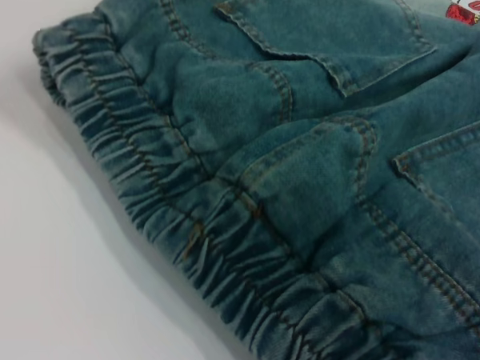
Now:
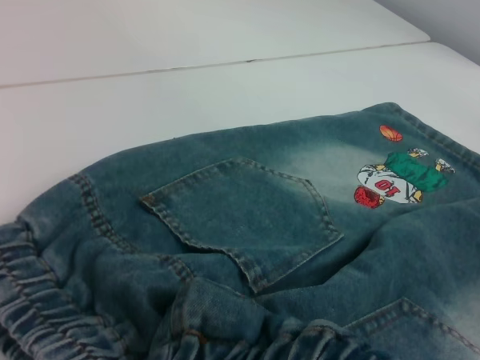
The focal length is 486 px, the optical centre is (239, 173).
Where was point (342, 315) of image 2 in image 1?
[440, 122]
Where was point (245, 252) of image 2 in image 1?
[332, 57]
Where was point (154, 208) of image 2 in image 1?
[232, 16]
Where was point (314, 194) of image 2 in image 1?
[403, 7]
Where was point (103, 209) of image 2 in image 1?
[179, 13]
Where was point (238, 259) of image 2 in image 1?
[326, 63]
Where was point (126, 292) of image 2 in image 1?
[211, 90]
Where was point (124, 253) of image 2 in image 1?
[206, 58]
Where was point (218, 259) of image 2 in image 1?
[304, 63]
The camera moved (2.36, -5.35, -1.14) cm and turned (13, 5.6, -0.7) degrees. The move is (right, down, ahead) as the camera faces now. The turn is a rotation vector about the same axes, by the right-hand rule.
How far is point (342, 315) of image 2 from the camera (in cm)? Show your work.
Match in image 1: (440, 122)
Lens distortion: small
With the camera's turn undone = (440, 122) rotated by (-13, -5.6, 0.7) degrees = (387, 235)
Disparity in y = 235 - 315 = -80 px
Pixels from centre = 235 - 173 = 62 px
Depth = (focal length * move down - pixels from centre * move ahead) / disparity = (486 * (-5.35) - 62 * (-1.14)) / (-80) = (-2600.1 - (-70.68)) / (-80) = -2529.42 / (-80) = 31.6 cm
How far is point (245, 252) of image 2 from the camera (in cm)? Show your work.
Match in image 1: (332, 57)
Lens distortion: small
With the camera's turn undone = (332, 57) rotated by (-13, -5.6, 0.7) degrees = (282, 171)
Disparity in y = 171 - 252 = -81 px
Pixels from centre = 171 - 173 = -2 px
Depth = (focal length * move down - pixels from centre * move ahead) / disparity = (486 * (-5.35) - (-2) * (-1.14)) / (-81) = (-2600.1 - 2.28) / (-81) = -2602.38 / (-81) = 32.1 cm
